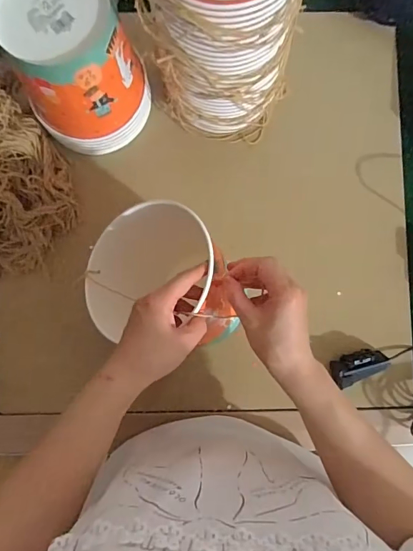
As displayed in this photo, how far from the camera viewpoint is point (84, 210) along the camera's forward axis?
2.011 ft

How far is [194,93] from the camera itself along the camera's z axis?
0.54 metres

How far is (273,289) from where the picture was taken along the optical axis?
380mm

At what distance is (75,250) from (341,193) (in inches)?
15.81

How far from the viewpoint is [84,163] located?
62.0cm

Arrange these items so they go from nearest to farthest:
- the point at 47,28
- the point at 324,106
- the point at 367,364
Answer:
the point at 47,28
the point at 367,364
the point at 324,106

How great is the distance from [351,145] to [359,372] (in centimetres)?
33.1

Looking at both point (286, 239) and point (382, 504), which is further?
point (286, 239)

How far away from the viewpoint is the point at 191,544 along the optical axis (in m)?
0.24

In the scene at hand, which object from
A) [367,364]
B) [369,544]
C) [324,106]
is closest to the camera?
[369,544]

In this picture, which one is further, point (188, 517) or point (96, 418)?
point (96, 418)

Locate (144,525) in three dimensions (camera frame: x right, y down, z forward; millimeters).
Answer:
(-40, 161, 255)

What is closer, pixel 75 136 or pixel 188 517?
pixel 188 517

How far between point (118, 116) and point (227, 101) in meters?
0.15

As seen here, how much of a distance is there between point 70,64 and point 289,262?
377mm

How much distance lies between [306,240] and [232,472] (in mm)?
372

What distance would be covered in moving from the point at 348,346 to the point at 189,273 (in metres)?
0.29

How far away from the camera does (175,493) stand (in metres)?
0.30

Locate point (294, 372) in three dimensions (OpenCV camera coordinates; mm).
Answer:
(80, 89, 365)

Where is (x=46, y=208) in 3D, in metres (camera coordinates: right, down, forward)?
(-0.221, -0.092, 0.585)

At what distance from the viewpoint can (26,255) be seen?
1.935 ft

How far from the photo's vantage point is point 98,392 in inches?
13.67

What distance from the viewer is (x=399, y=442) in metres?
0.53
